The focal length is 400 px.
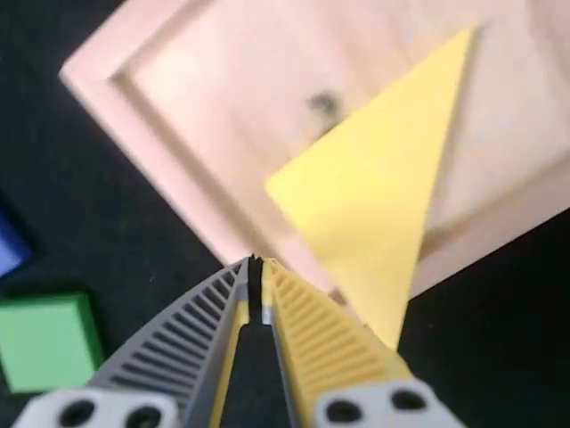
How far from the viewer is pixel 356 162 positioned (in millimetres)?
123

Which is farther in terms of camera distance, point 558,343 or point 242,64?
point 558,343

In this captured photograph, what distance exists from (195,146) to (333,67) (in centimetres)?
4.7

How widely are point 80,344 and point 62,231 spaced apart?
41 mm

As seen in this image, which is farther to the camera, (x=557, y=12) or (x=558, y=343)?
(x=558, y=343)

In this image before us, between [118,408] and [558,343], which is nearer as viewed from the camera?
[118,408]

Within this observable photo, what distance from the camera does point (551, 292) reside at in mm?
137

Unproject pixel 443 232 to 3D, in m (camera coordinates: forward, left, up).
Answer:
(0.129, -0.053, -0.007)

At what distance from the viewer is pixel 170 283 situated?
14.3 centimetres

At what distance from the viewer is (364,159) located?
12.2cm

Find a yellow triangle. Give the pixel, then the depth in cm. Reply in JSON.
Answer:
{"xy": [383, 205], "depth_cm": 12.6}

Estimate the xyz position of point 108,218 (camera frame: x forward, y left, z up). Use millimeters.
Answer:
(136, 56, -3)

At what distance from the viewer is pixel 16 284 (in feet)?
0.485

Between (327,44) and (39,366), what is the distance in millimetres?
149

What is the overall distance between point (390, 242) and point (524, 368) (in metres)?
0.074

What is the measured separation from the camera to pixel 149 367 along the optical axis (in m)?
0.081

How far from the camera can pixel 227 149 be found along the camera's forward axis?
0.406ft

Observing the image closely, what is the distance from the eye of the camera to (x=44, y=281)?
5.76 inches

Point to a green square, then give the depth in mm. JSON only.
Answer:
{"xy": [49, 344], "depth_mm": 146}
